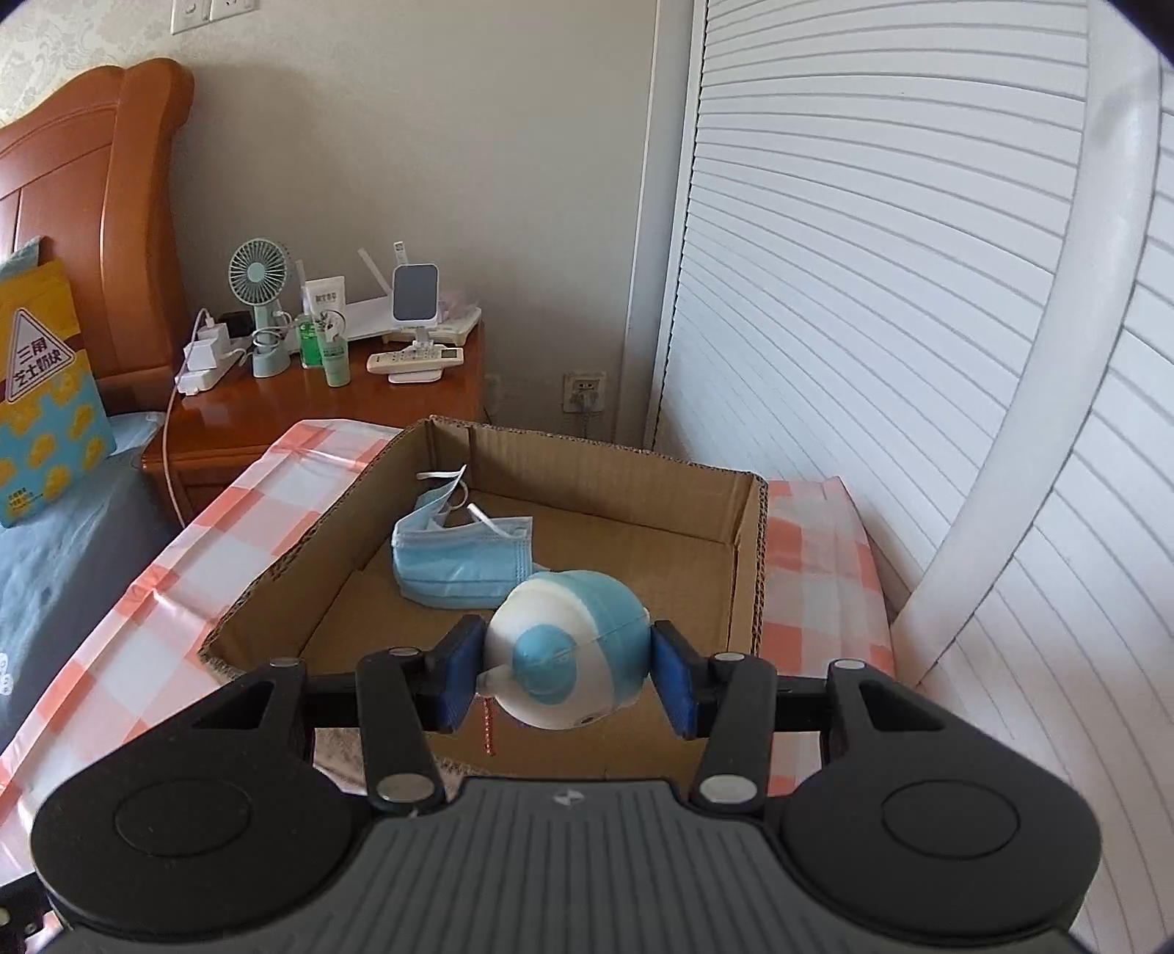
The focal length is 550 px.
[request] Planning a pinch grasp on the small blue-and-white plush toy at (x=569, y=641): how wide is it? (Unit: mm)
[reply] 39 mm
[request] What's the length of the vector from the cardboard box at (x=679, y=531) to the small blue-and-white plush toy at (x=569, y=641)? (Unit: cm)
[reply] 29.3 cm
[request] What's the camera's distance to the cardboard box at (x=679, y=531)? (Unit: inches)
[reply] 15.7 in
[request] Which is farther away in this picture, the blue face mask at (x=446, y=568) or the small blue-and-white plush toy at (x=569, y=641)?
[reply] the blue face mask
